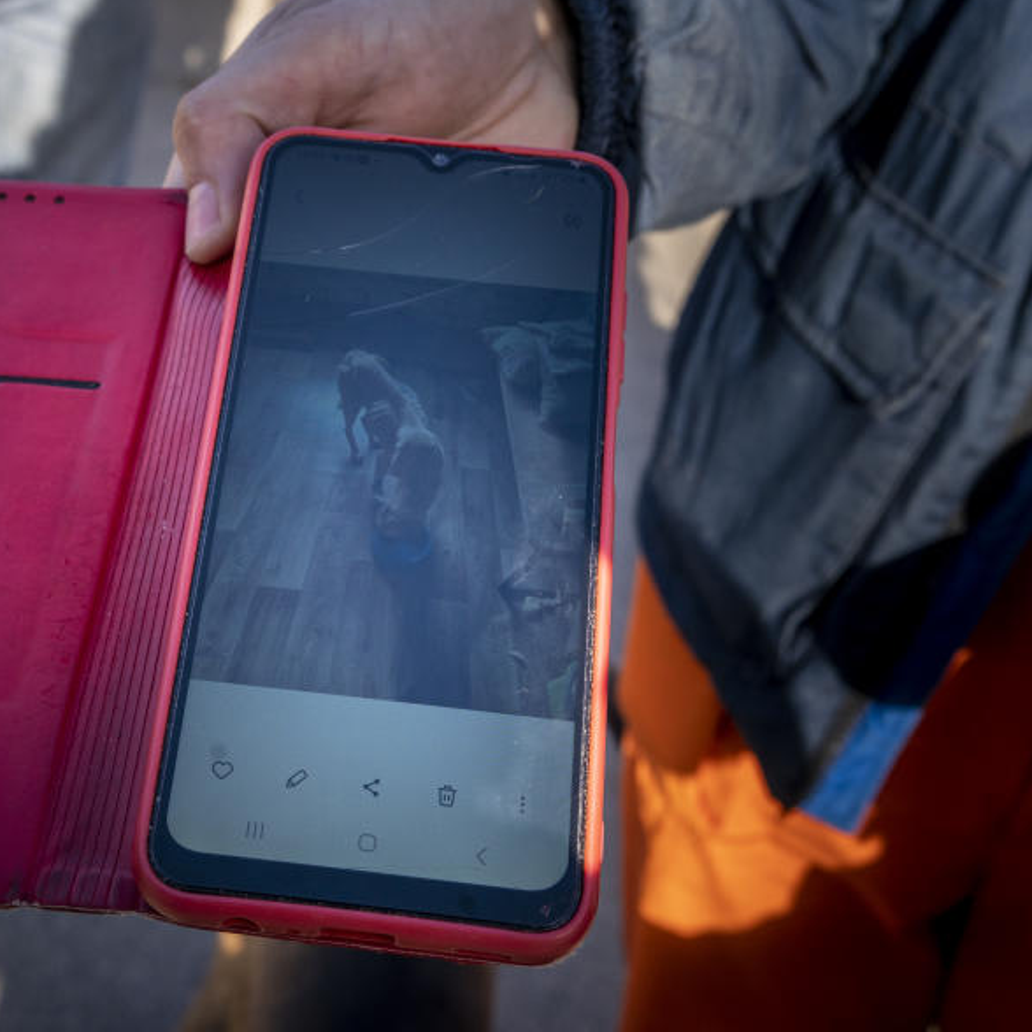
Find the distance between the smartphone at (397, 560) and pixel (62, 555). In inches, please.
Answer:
approximately 3 in
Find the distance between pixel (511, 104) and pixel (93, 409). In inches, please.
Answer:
approximately 5 in
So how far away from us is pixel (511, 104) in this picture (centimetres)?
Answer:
approximately 35 cm
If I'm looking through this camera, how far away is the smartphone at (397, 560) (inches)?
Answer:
approximately 11 in
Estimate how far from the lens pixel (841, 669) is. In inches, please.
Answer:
approximately 15 in
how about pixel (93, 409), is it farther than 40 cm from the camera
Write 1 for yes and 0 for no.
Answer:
0
